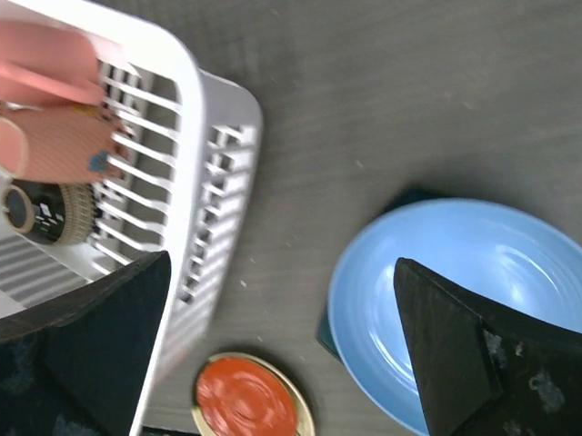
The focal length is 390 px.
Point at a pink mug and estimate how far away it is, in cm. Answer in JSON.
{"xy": [25, 63], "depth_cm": 35.0}
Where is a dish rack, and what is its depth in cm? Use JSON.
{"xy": [173, 206], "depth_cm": 24.6}
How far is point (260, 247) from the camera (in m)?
0.394
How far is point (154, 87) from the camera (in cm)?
39.5
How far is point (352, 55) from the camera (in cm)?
32.3
